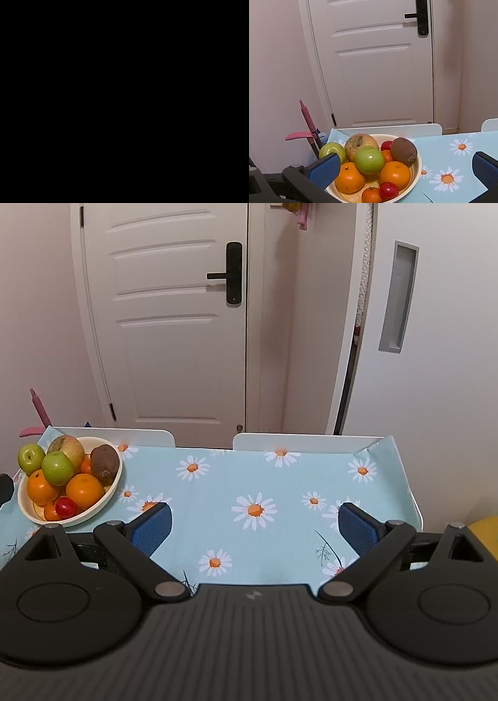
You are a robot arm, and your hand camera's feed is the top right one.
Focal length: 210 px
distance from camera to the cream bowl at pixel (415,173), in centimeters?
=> Its depth is about 36.7 cm.
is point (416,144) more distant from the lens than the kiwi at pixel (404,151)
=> yes
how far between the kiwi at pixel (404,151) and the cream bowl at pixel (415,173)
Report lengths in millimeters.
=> It comes to 47 mm.
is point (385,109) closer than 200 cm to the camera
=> yes
